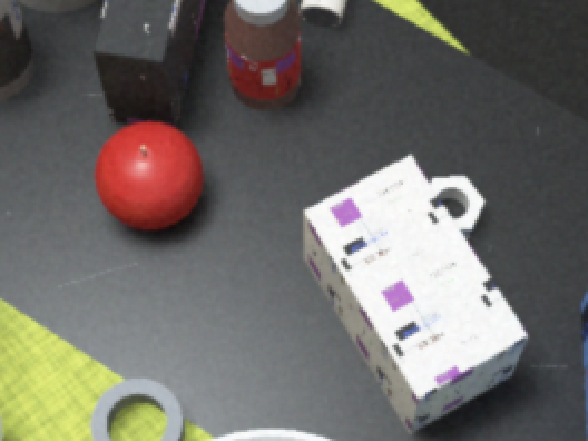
Query: What's the as-the-crow-flies distance from point (x=210, y=426) to point (x=564, y=279)? Answer in inches. Answer in a sentence.
Result: Point (x=564, y=279) lies at a distance from point (x=210, y=426) of about 8.6 in.
Query: What's the as-the-crow-flies distance from point (x=159, y=183) to point (x=419, y=266)? Answer in inches. Answer in a sentence.
Result: Point (x=419, y=266) lies at a distance from point (x=159, y=183) of about 6.0 in.
Query: What's the as-the-crow-flies distance from point (x=308, y=103) to point (x=484, y=232)? Answer in inches. Answer in a sentence.
Result: Point (x=484, y=232) lies at a distance from point (x=308, y=103) of about 5.2 in.
Query: how far away is point (x=159, y=183) from the camera in this shot
Answer in inches. Answer in a sentence.
Result: Measured from the camera, point (x=159, y=183) is 33.5 in away.
Query: How far into the scene is point (x=210, y=426), counting from the camera? Answer in inches. Answer in a sentence.
Result: The distance from the camera to point (x=210, y=426) comes out to 33.6 in.
Query: the depth at point (x=484, y=232)? Answer in inches. Answer in a sentence.
Result: Point (x=484, y=232) sits 35.2 in from the camera.
